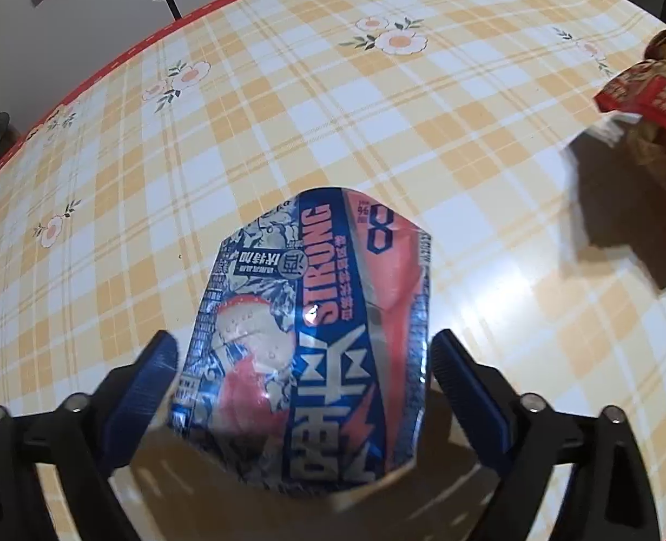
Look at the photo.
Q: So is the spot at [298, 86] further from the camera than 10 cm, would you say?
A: Yep.
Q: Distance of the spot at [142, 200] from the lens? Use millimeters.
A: ~183 mm.
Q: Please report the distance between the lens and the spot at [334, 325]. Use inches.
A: ~4.4 in.
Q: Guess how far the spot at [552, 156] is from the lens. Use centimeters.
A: ~14.6 cm.
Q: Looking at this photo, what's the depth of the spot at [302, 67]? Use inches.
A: ~8.0 in.
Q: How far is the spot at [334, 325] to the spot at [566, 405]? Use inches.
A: ~4.2 in.
